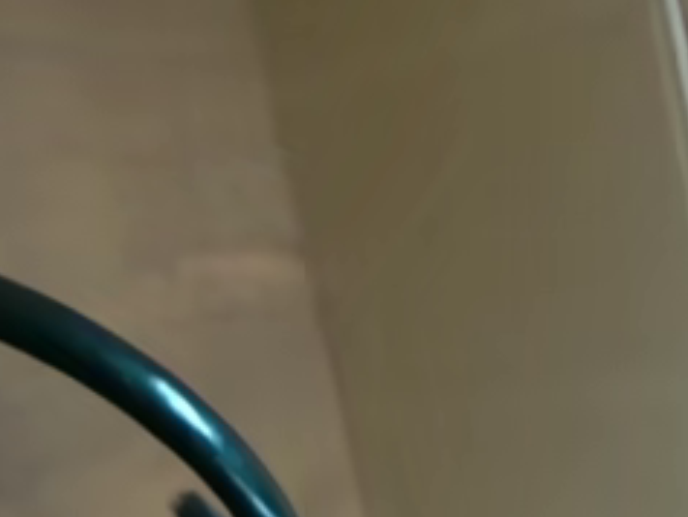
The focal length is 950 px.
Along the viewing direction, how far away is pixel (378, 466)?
around 110.7 cm
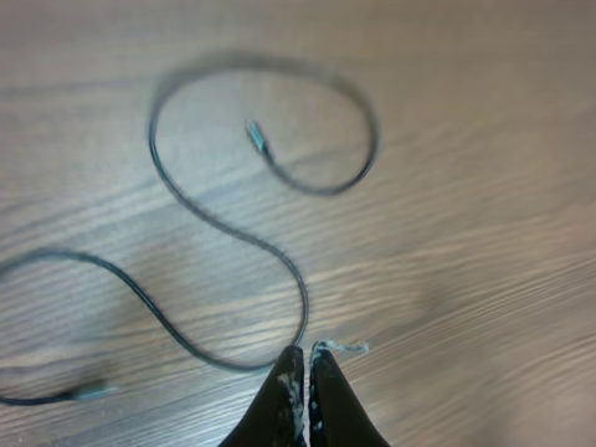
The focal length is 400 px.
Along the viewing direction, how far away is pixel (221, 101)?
around 37.9 cm
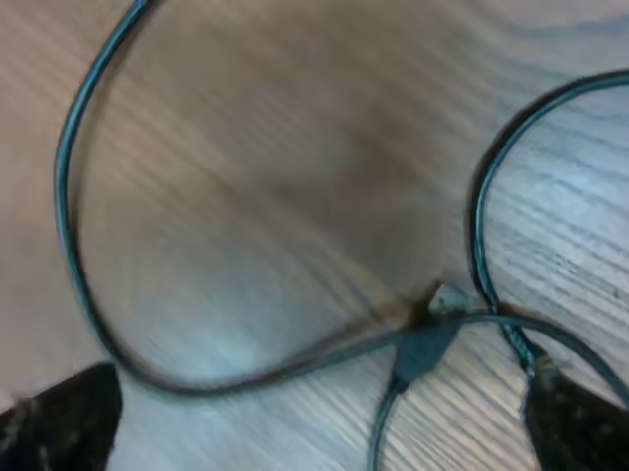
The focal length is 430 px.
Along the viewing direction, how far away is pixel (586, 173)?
around 14.7 cm
